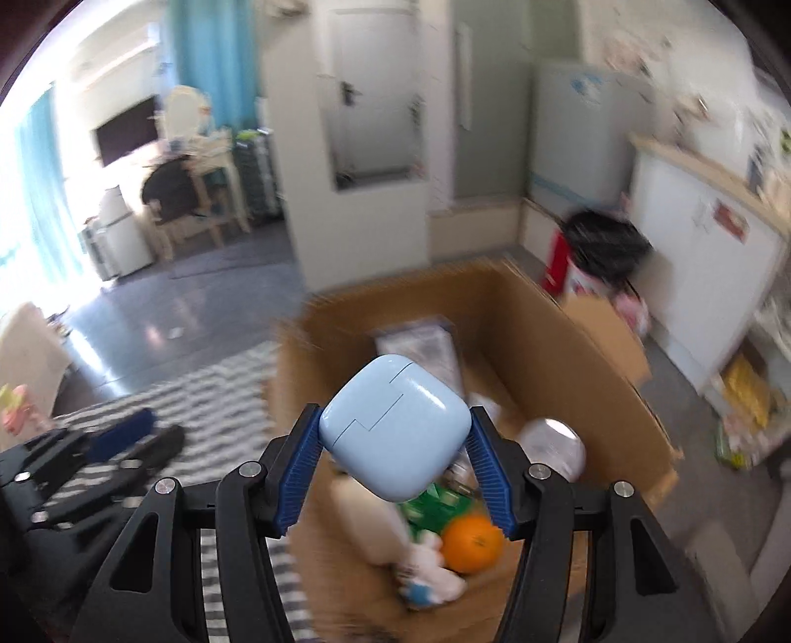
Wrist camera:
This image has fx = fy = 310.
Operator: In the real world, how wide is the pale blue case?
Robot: Around 5 centimetres.
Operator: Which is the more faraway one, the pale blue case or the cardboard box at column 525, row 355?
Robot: The cardboard box.
